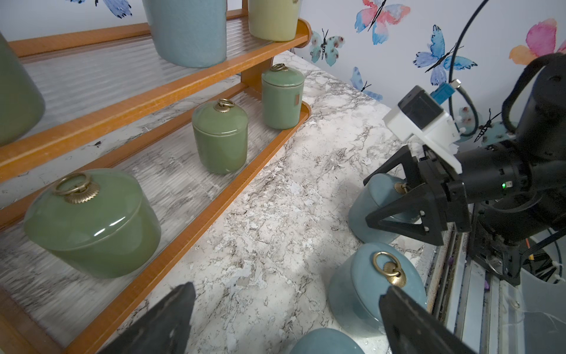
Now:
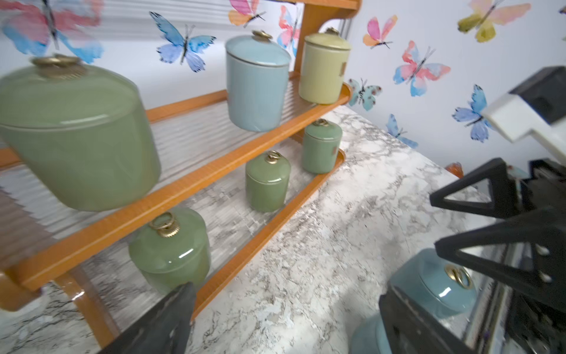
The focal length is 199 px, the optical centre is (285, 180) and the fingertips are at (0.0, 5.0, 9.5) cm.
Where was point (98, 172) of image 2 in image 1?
out of view
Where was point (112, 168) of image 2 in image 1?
out of view
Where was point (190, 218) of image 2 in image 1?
[117, 180]
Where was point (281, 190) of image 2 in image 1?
[240, 147]
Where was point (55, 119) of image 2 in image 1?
out of view
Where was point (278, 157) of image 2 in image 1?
[231, 105]
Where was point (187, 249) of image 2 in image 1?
[118, 218]
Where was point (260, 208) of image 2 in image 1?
[219, 169]
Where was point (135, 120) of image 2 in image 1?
out of view
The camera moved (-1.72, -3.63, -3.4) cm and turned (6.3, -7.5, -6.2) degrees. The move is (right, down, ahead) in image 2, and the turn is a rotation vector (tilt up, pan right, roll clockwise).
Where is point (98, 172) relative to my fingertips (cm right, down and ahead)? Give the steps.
Match in image 1: out of view, so can't triangulate
Depth by eye ≈ 13.3 cm
Right of the camera = (x - centre x) × depth / focal length = (98 - 285) × 13.3 / 199 = -12.5 cm
Down from the camera = (y - centre y) × depth / focal length = (172 - 180) × 13.3 / 199 = -0.5 cm
Offset = (right, down, depth) - fingertips = (-12.5, -0.5, 13.3) - (0.0, 5.0, 9.5) = (-12.5, -5.5, 3.8) cm
Between the fingers? no
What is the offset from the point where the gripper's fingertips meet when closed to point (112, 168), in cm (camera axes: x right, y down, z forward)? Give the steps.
Match in image 1: out of view, so can't triangulate
Depth by eye ≈ 13.8 cm
Right of the camera = (x - centre x) × depth / focal length = (112 - 285) × 13.8 / 199 = -12.0 cm
Down from the camera = (y - centre y) × depth / focal length = (168 - 180) × 13.8 / 199 = -0.8 cm
Offset = (right, down, depth) - fingertips = (-12.0, -0.8, 13.8) - (0.0, 5.0, 9.5) = (-12.0, -5.8, 4.3) cm
Between the fingers? no
